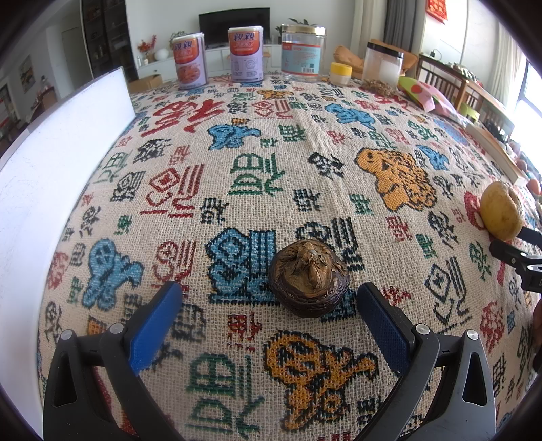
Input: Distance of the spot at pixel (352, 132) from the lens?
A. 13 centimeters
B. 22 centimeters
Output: B
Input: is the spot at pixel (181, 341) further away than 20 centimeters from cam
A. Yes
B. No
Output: B
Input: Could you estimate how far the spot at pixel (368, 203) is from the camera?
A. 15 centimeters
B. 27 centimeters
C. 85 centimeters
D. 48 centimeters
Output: A
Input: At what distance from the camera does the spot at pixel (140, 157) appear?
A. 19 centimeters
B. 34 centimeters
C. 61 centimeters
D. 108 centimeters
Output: A
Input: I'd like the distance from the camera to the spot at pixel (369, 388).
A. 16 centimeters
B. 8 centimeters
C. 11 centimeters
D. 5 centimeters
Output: B
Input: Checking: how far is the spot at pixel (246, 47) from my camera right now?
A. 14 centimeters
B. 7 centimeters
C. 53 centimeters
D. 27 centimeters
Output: D
